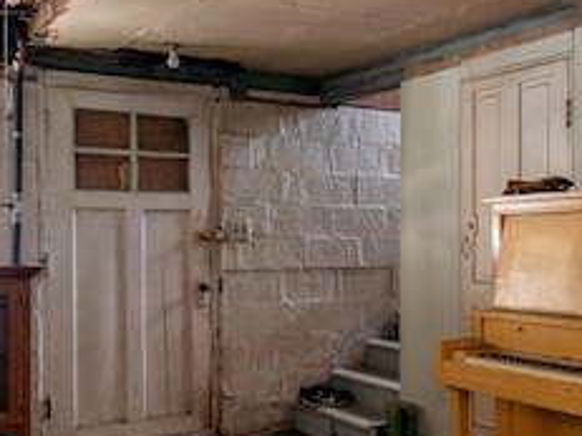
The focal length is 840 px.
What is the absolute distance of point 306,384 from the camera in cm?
595

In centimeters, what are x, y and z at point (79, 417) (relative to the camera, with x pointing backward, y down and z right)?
(-539, 121, -122)

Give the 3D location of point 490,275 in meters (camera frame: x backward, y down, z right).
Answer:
(-4.29, 0.30, 1.03)

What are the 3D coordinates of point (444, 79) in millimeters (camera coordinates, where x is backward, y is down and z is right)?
(-4750, -779, 871)

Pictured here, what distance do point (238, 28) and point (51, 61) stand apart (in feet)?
4.17

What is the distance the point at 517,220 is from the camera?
138 inches

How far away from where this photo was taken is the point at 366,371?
595 centimetres

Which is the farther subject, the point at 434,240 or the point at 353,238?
the point at 353,238

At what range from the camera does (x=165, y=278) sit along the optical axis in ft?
18.5

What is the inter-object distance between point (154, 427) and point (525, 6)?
3443mm

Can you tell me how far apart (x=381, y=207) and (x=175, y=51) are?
1.85 meters

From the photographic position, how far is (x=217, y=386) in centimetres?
572

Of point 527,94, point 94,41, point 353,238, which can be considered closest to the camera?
point 527,94

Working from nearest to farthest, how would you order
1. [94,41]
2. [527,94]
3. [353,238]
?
[527,94], [94,41], [353,238]

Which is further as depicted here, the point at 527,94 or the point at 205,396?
the point at 205,396

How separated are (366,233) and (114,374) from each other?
6.35ft

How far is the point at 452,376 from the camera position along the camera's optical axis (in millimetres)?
3364

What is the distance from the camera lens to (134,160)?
5.64 m

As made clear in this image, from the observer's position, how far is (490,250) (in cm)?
428

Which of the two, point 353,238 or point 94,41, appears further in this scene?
point 353,238

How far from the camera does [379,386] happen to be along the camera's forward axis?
5.45 meters

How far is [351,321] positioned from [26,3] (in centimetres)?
283

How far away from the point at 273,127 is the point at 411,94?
1197 millimetres
